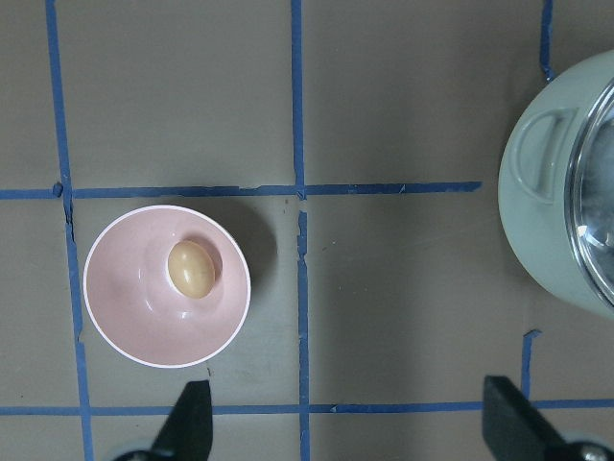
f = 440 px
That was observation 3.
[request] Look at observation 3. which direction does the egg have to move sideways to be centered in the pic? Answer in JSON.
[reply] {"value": "right"}
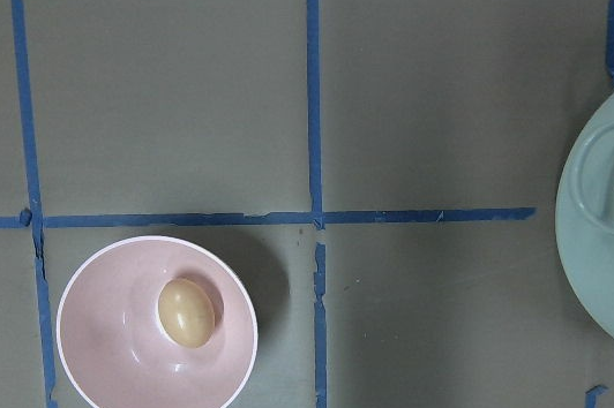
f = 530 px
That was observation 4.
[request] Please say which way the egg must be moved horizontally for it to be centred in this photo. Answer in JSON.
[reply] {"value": "right"}
